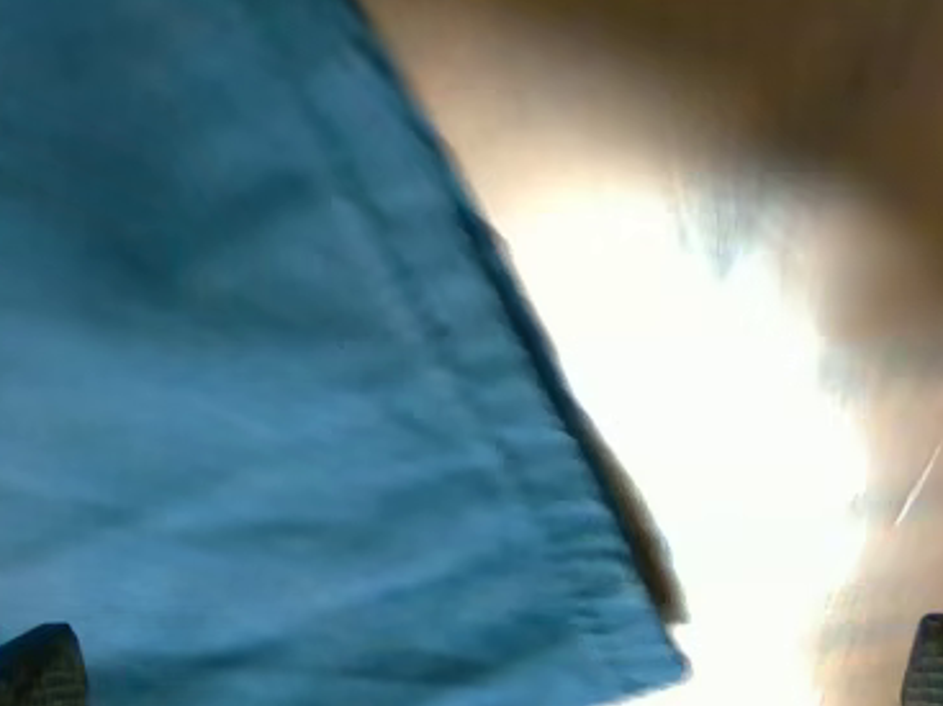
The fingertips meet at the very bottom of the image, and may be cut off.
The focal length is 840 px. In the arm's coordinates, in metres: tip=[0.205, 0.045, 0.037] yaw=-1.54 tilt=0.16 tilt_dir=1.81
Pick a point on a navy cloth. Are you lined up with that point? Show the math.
Navy cloth: at (116, 383)
Where the gripper would land: (538, 455)
Error right in the image ≈ -0.076 m
Error up in the image ≈ 0.008 m
Image right, in the arm's axes = (cos(yaw), sin(yaw)) = (cos(-1.54), sin(-1.54)) = (0.031, -1.000)
Image up, in the arm's axes = (-sin(yaw), cos(yaw)) = (1.000, 0.031)
Move = error right × image right + error up × image up = -0.076 × (0.031, -1.000) + 0.008 × (1.000, 0.031) = (0.006, 0.076) m
New position = tip + move = (0.205, 0.045) + (0.006, 0.076) = (0.211, 0.121) m
Distance to move = √(0.006² + 0.076²) = 0.076 m
Lined up (within 0.02 m)? 0.076 ≥ 0.02, so no
